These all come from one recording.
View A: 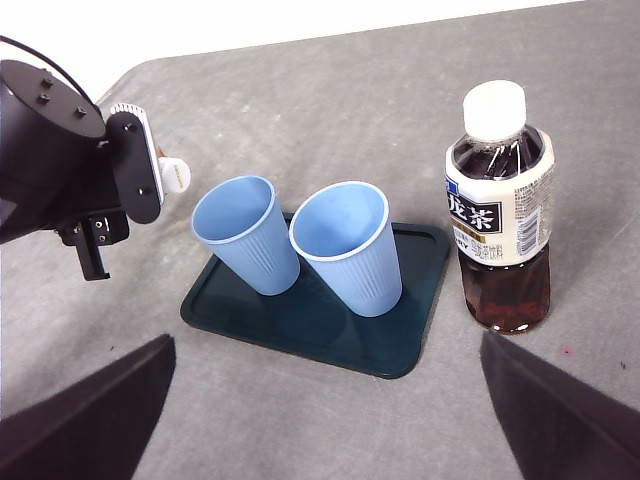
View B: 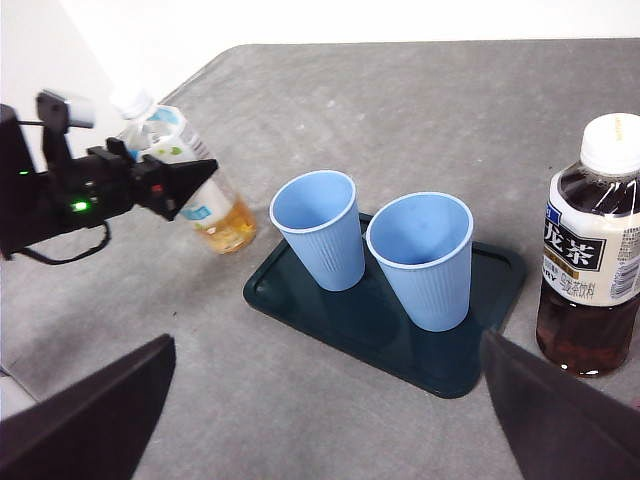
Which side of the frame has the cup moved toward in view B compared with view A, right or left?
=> Right.
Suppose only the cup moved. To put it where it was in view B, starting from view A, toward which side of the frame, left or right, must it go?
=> Right.
